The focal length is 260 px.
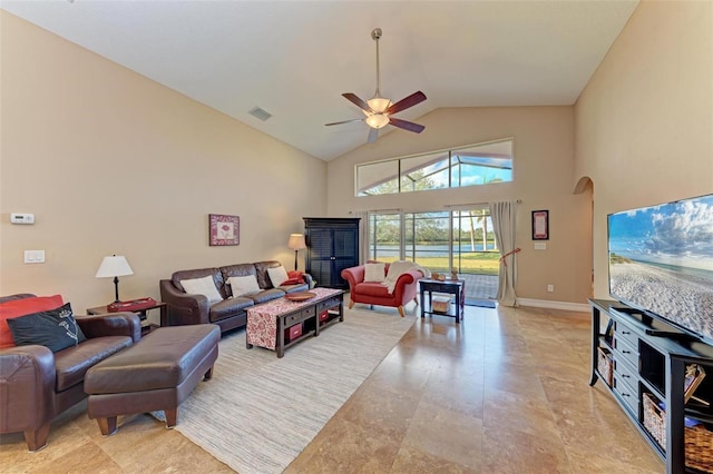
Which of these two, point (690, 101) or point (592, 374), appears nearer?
point (690, 101)

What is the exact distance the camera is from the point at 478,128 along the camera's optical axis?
5.36 metres

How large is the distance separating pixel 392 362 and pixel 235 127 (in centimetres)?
466

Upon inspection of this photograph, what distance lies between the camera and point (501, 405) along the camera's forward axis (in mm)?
2080

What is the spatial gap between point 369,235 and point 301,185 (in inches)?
82.0

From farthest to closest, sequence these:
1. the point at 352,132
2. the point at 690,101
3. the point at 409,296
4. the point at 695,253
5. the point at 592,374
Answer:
the point at 352,132 → the point at 409,296 → the point at 592,374 → the point at 690,101 → the point at 695,253

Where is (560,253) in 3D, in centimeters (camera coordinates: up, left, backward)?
(-30, -374, -473)

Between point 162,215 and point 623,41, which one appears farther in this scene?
point 162,215

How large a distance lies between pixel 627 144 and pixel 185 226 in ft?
18.9

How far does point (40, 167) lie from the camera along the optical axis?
2697 mm

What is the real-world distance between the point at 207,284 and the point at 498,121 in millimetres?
6013

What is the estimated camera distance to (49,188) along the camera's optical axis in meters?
2.75

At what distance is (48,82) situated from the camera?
8.96 feet

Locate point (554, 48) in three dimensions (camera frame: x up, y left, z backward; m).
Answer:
(2.35, -2.46, -3.21)

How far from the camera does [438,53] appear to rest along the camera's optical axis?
12.1 ft

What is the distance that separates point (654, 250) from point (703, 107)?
105 cm

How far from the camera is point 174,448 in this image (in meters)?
1.67

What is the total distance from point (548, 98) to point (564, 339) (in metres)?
3.96

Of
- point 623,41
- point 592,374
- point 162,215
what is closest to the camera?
point 592,374

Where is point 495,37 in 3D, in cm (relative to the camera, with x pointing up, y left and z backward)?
(244, -169, -316)

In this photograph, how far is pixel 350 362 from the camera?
2.79 m

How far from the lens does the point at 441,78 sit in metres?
4.35
